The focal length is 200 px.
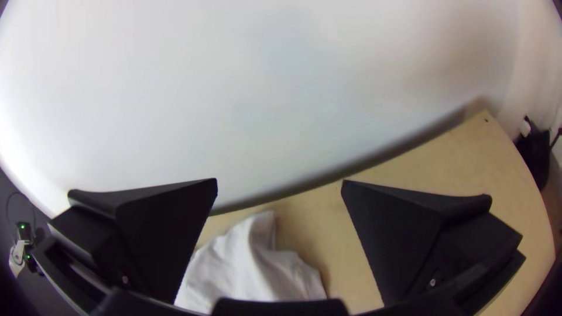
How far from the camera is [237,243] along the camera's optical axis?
25.5 centimetres

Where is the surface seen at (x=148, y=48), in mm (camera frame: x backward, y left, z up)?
(-163, 136, 88)

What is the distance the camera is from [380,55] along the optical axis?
7.92 inches

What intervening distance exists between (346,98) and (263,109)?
10.3 centimetres

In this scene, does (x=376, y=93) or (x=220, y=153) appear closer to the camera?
(x=376, y=93)

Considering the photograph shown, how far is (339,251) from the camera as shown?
211mm

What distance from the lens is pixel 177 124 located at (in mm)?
233

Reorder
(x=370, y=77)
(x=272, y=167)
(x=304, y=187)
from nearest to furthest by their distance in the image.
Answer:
(x=370, y=77) < (x=272, y=167) < (x=304, y=187)

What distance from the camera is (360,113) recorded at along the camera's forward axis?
256mm

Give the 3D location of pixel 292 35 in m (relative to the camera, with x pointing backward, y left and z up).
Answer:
(-0.180, -0.012, 0.096)

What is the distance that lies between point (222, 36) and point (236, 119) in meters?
0.10

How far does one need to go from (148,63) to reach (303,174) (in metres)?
0.27

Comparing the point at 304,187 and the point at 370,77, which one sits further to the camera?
the point at 304,187

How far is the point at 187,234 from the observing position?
0.227 ft

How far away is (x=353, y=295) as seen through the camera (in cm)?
16.4

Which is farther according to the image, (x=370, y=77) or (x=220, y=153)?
(x=220, y=153)

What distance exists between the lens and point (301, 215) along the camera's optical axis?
0.879 feet

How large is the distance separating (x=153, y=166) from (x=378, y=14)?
1.230 feet

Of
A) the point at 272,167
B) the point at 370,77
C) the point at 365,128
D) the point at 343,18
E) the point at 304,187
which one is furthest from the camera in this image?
the point at 304,187

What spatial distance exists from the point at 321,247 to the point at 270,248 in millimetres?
69

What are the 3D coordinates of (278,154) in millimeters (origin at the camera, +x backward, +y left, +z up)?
(-288, 1, -30)

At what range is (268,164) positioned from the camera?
30.0cm

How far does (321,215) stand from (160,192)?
0.776 feet
